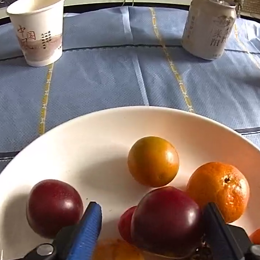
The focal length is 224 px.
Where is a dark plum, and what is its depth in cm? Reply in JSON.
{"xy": [165, 221], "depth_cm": 10.1}
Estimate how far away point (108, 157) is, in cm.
17.7
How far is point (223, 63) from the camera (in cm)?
30.2
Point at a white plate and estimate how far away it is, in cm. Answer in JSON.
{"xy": [16, 203], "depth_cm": 13.6}
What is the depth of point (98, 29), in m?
0.300
